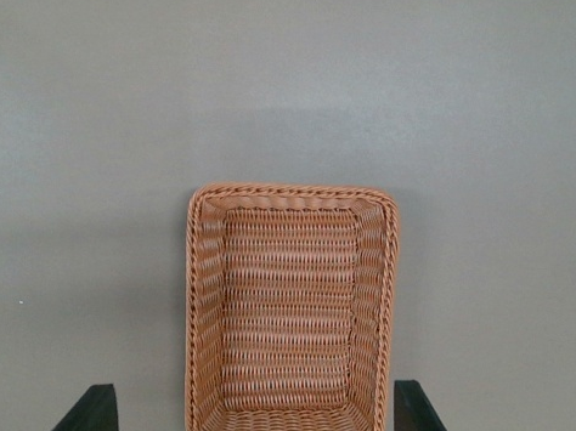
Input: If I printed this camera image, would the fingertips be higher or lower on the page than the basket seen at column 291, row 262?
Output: Lower.
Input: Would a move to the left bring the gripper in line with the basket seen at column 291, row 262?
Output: No.
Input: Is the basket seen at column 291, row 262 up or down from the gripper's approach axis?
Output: Down.
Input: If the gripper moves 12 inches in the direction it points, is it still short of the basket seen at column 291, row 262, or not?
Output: Yes.
